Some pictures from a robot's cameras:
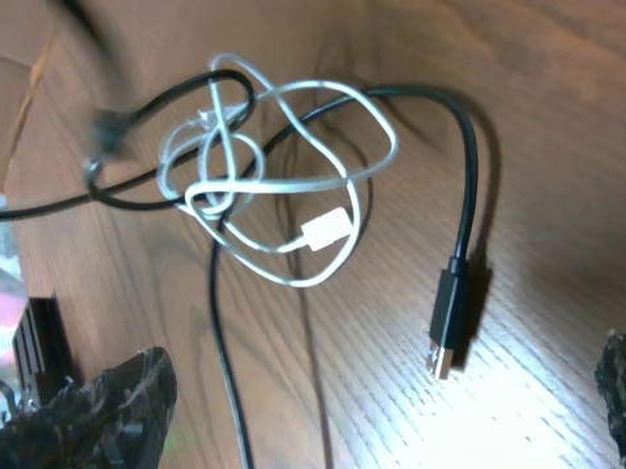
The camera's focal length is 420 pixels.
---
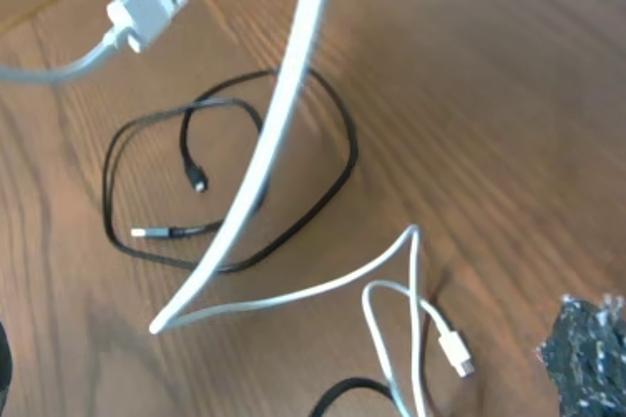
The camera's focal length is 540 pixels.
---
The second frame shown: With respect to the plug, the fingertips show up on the right side of the frame.
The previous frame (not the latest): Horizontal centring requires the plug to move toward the left.
